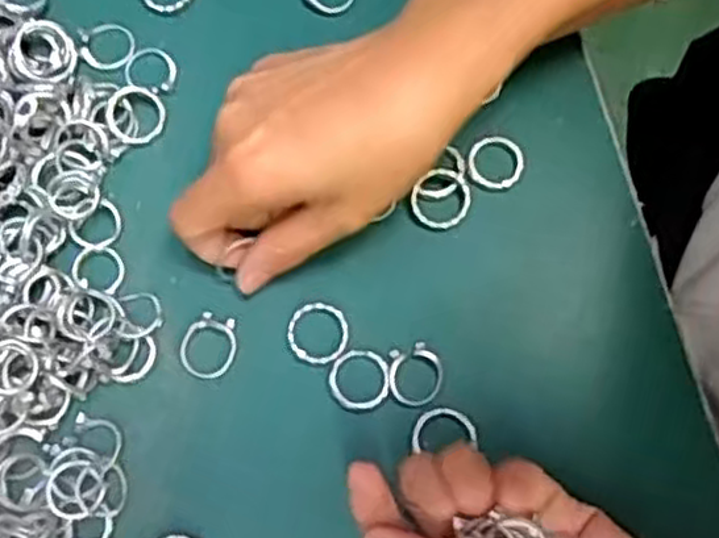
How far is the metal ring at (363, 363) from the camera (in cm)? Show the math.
Endpoints: (358, 349), (358, 413)
Actual size ≈ 2.4 cm
Size in the image = 413 − 349 = 64 px
Focal length ≈ 890 px
Distance = focal length × actual size ÷ size in the image = 890 × 2.4 ÷ 64 = 33.4 cm
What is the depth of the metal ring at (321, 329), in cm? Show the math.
Endpoints: (318, 301), (318, 368)
Actual size ≈ 2.6 cm
Size in the image = 368 − 301 = 67 px
Distance = focal length × actual size ÷ size in the image = 890 × 2.6 ÷ 67 = 34.5 cm
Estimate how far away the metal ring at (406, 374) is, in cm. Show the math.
Endpoints: (416, 345), (415, 409)
Actual size ≈ 2.4 cm
Size in the image = √((416 − 415)² + (409 − 345)²) = 64 px
Distance = focal length × actual size ÷ size in the image = 890 × 2.4 ÷ 64 = 33.4 cm
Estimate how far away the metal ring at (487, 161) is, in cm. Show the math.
Endpoints: (465, 164), (525, 164)
Actual size ≈ 2.4 cm
Size in the image = 525 − 465 = 60 px
Distance = focal length × actual size ÷ size in the image = 890 × 2.4 ÷ 60 = 35.6 cm
